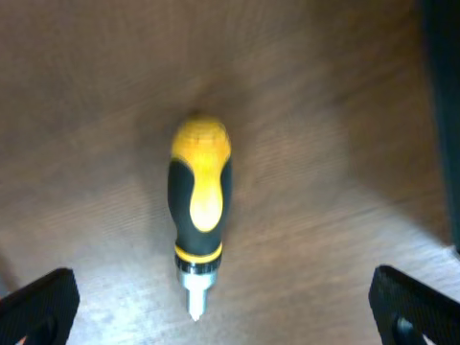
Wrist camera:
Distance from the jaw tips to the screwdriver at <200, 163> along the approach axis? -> Roughly 4.8 cm ahead of the tips.
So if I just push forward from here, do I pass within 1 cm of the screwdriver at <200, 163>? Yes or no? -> No.
